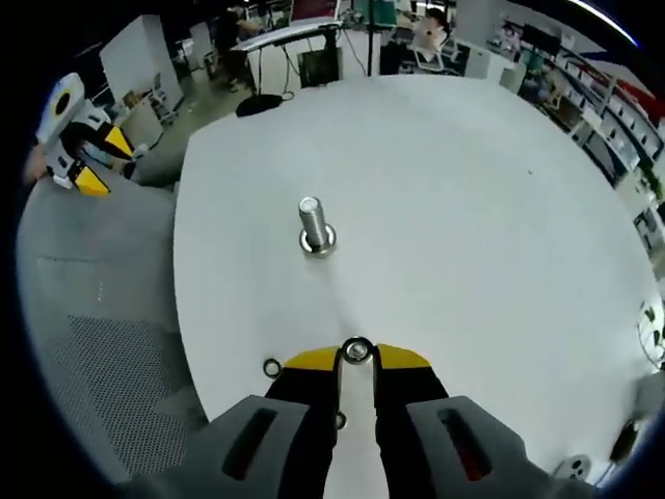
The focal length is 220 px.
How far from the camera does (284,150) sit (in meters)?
0.314

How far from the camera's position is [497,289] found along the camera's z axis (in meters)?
0.198

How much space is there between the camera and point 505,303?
0.624ft

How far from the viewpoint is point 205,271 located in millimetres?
217

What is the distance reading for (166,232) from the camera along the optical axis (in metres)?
0.253

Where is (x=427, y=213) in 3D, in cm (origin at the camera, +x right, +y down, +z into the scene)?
(9.2, -4.1, 24.6)

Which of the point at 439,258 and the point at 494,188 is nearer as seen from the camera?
the point at 439,258

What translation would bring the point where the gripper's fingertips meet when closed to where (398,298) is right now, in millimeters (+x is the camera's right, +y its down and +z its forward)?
(35, -8, 72)

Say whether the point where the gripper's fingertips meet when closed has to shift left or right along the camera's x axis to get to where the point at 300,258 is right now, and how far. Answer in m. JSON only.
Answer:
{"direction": "left", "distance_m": 0.061}

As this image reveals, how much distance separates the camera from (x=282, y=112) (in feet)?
1.263

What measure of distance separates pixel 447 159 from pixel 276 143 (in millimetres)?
276

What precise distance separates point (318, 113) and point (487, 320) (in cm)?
43.5

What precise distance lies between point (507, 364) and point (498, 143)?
39.7 centimetres

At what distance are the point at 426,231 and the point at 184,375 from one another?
1.067 feet

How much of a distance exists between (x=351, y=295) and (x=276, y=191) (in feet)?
0.545

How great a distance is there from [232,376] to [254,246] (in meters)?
0.143

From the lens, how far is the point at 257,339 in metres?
0.183

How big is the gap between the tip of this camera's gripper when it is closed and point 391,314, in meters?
0.071

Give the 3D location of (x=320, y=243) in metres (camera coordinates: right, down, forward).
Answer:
(-0.027, -0.005, 0.206)

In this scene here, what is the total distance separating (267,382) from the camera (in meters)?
0.164

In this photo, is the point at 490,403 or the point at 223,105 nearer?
the point at 490,403

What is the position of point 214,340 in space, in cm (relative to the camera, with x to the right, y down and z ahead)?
(-13.8, 9.4, 18.0)

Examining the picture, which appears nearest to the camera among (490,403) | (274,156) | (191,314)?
(490,403)

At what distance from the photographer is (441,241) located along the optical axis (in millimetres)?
228

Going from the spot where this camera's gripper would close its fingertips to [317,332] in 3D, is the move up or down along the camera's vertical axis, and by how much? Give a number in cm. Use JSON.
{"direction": "down", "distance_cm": 2.0}

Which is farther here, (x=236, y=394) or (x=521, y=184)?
(x=521, y=184)

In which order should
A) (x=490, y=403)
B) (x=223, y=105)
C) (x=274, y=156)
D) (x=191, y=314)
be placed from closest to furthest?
(x=490, y=403) → (x=191, y=314) → (x=274, y=156) → (x=223, y=105)
